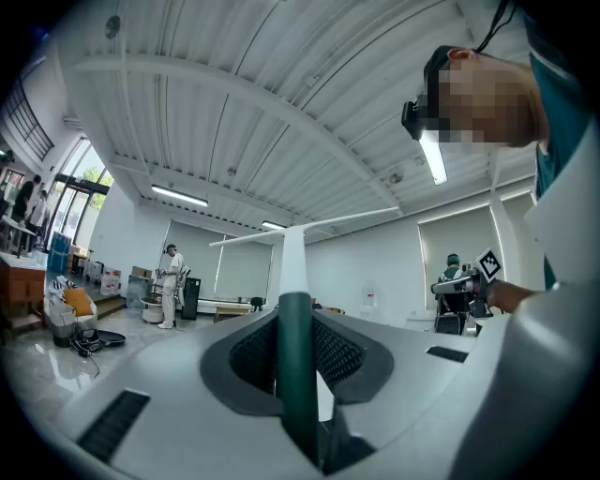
<question>Determine the distance from the point at <314, 291> to the point at <352, 259>.
[A] 5.30 m
[B] 1.79 m
[C] 3.08 m</question>
<answer>[B]</answer>
<question>Distance of the point at <338, 204> relative to the point at <353, 193>?
[A] 0.50 m
[B] 0.29 m</question>
<answer>[A]</answer>
<question>Which one is more in the foreground, the point at <338, 204> or the point at <352, 259>?
[A] the point at <338, 204>
[B] the point at <352, 259></question>
<answer>[A]</answer>
<question>Please identify which of the point at <314, 291> and the point at <376, 202> is nearest the camera.
[A] the point at <376, 202>
[B] the point at <314, 291></question>
<answer>[A]</answer>
<question>depth of the point at <411, 307>
[A] 2.35 m
[B] 3.94 m</question>
<answer>[A]</answer>
<question>Please tell me the depth of the point at <265, 215> as seen from the camera.
[A] 3.93 m
[B] 6.46 m</question>
<answer>[A]</answer>
<question>For the log: distance between the point at <376, 202> and the point at <411, 307>?
[A] 4.20 m
[B] 0.76 m
[C] 1.34 m
[D] 2.37 m</question>
<answer>[D]</answer>
<question>camera to the point at <353, 193> distance pls
[A] 5.21 m
[B] 2.63 m</question>
<answer>[B]</answer>
